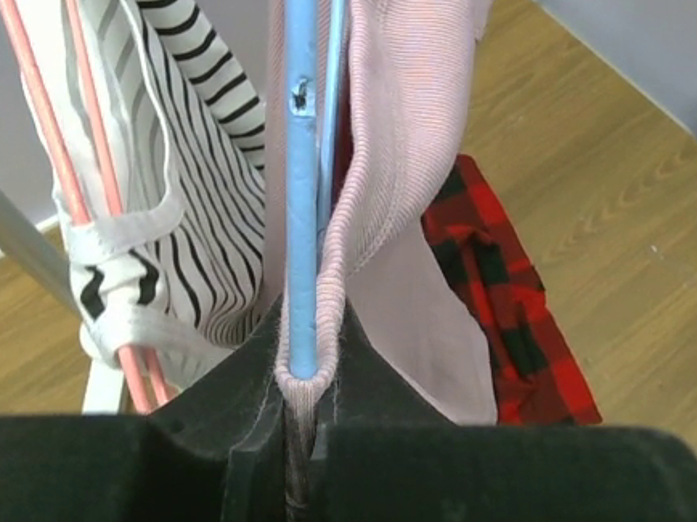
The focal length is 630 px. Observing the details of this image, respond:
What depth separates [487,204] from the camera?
56.3cm

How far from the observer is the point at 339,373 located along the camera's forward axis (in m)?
0.096

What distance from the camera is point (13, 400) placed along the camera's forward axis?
53.1 centimetres

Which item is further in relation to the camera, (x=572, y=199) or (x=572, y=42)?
(x=572, y=42)

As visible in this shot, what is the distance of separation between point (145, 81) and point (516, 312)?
0.349 metres

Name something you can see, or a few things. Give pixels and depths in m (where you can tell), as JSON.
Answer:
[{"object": "light-blue hanger", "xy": [302, 77]}, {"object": "pinkish-red hanger", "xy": [21, 44]}, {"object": "striped shirt", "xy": [172, 156], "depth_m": 0.286}]

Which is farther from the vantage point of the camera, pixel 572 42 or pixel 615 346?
pixel 572 42

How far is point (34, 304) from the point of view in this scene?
566 mm

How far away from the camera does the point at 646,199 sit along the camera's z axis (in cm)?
58.3

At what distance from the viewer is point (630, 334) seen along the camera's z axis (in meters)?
0.533

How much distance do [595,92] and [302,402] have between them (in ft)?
2.085

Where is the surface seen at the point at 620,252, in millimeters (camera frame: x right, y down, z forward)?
(244, -7, 563)

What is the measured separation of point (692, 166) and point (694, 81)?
0.094m

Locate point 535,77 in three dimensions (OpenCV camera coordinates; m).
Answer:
(0.195, -0.191, 0.647)

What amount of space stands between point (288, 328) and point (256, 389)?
0.051 ft

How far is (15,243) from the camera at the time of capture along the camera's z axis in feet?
1.203

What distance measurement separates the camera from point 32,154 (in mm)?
544

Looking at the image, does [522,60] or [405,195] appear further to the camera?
[522,60]
